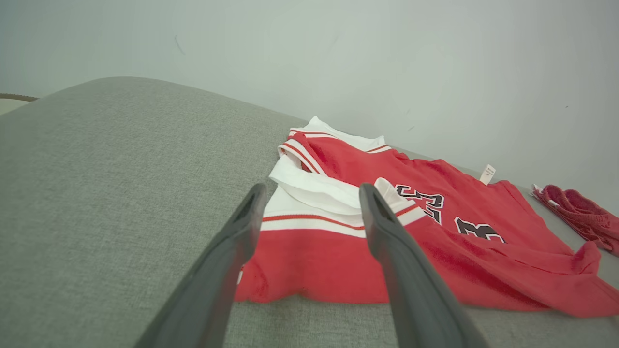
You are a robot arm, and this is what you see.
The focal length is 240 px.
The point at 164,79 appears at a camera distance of 49.0 centimeters.
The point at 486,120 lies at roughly 56.3 centimeters from the camera.
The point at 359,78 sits 50.0 centimeters from the camera.
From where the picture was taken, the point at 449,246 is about 19.2 centimeters away.
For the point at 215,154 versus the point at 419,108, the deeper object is the point at 419,108.
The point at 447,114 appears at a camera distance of 55.2 centimeters.
